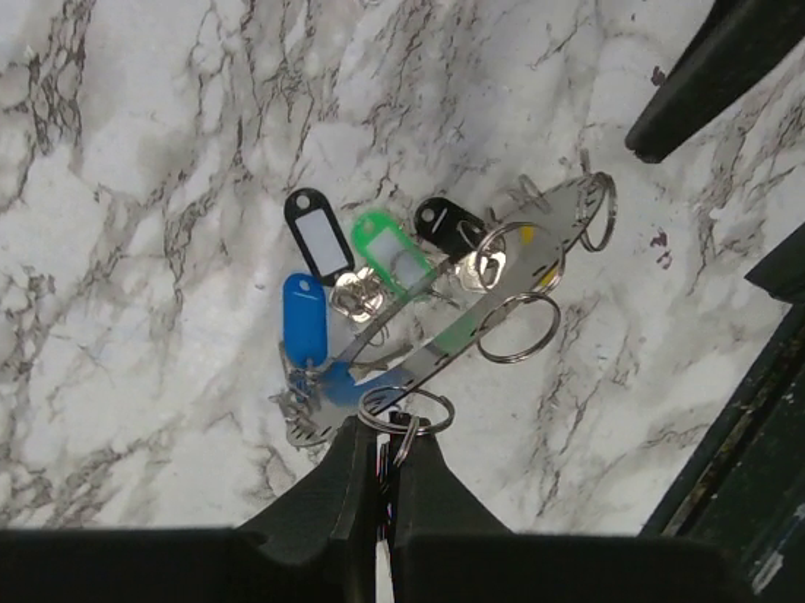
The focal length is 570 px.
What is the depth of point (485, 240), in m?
0.275
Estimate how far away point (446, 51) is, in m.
0.262
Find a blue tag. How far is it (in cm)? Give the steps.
Location: (304, 295)
Endpoints: (303, 273), (306, 366)
Span in pixels = sqrt((306 - 303)^2 + (366 - 273)^2) = 93 px
Actual span ≈ 4.6 cm
Depth = focal length * actual span / span in pixels = 570 * 4.6 / 93 = 28.2 cm
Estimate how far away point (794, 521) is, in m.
0.364
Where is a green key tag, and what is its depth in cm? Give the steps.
Location: (379, 237)
Endpoints: (360, 216), (415, 282)
Span in pixels = sqrt((415 - 360)^2 + (282 - 216)^2) = 86 px
Actual span ≈ 4.2 cm
Depth = focal length * actual span / span in pixels = 570 * 4.2 / 86 = 27.8 cm
